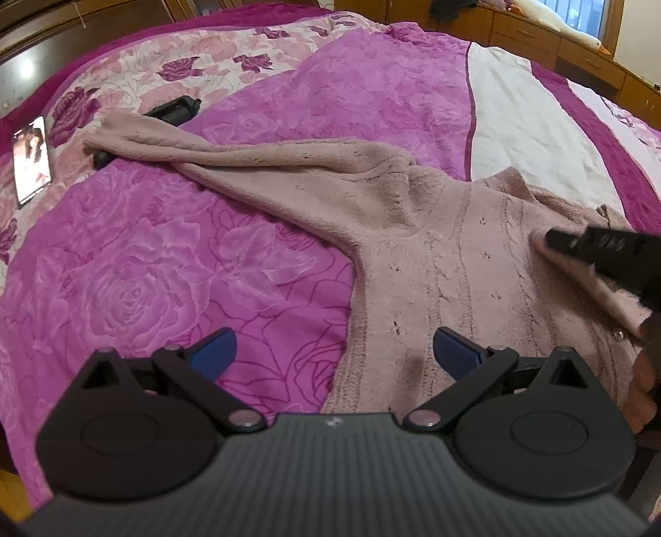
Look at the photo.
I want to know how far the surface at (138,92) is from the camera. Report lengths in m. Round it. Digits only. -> 0.38
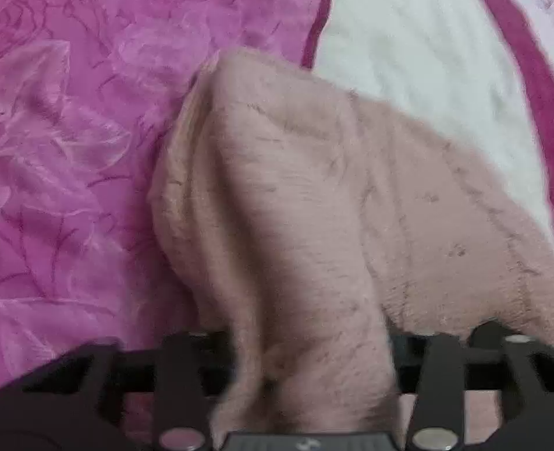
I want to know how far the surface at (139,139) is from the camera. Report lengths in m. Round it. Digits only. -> 0.19
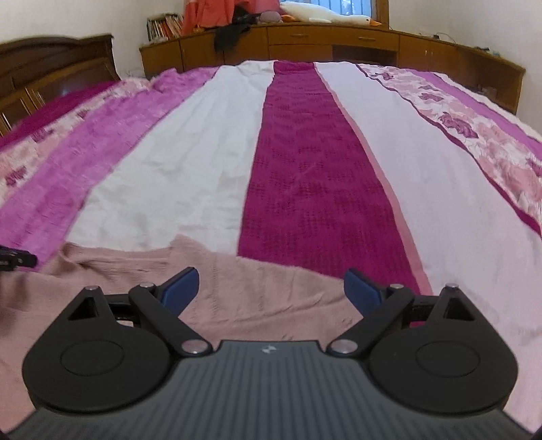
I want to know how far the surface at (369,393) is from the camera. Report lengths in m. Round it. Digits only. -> 0.04
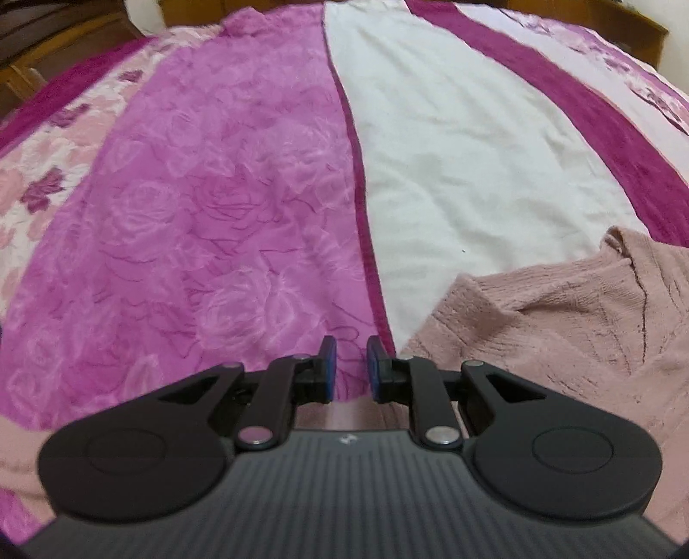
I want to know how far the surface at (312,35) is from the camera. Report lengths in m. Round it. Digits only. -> 0.60
